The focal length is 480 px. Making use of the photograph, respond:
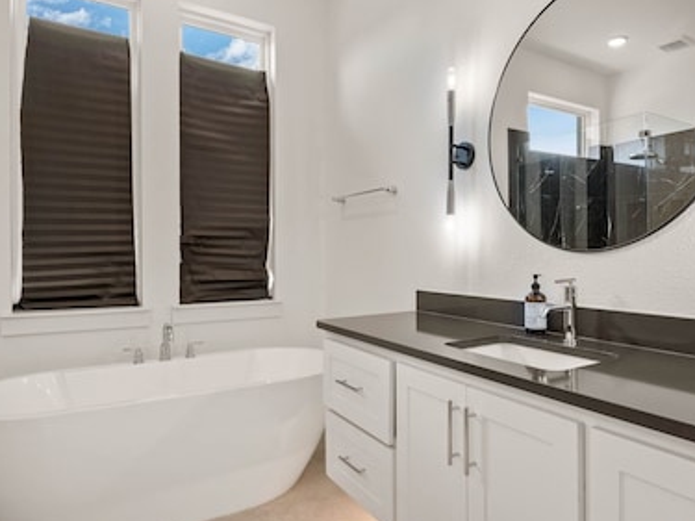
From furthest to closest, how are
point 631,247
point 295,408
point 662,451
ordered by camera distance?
point 295,408, point 631,247, point 662,451

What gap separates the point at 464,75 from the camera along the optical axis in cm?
205

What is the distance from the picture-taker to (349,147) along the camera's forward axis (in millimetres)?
2971

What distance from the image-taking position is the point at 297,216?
3301mm

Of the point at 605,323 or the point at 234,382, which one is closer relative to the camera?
the point at 605,323

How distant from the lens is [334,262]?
10.5 ft

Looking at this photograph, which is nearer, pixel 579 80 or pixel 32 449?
pixel 579 80

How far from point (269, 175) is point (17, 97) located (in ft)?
4.41

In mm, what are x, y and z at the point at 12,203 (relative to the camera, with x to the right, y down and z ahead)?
(-1667, -291, 2617)

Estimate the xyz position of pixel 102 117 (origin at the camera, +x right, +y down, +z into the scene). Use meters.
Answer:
(-1.32, -0.78, 2.79)

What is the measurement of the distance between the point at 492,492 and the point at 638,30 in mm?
1368

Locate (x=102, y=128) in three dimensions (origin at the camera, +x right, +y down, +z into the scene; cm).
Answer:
(-131, -72, 279)

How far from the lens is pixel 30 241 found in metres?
2.65

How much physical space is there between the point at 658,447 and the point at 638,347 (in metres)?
0.64

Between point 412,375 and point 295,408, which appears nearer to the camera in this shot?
point 412,375

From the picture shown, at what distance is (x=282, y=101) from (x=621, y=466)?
9.69 feet

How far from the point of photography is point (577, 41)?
1546 mm

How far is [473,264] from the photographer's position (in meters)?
1.98

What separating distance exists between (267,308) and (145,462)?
1.32m

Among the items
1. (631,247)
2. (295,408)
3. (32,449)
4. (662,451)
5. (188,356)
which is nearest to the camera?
(662,451)

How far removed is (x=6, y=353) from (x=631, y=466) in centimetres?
280

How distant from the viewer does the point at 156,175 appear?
2.88 m

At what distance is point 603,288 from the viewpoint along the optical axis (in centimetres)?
145
